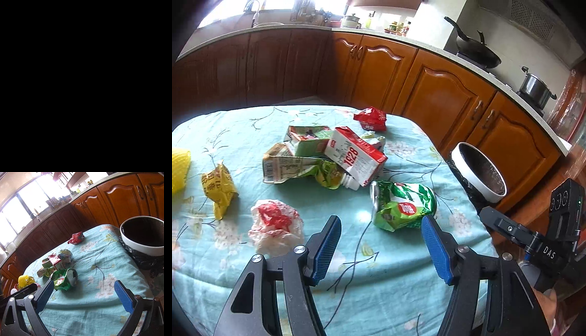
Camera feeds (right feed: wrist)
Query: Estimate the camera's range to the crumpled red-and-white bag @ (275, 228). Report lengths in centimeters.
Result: 12 centimeters
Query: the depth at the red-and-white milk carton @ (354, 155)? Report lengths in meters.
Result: 0.23 meters
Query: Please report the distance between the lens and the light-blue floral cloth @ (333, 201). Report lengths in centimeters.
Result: 23 centimeters
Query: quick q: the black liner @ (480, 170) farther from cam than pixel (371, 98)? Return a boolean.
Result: False
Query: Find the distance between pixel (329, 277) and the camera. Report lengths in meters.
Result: 0.15 meters
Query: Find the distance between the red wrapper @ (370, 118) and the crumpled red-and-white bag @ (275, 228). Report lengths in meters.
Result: 0.30 meters
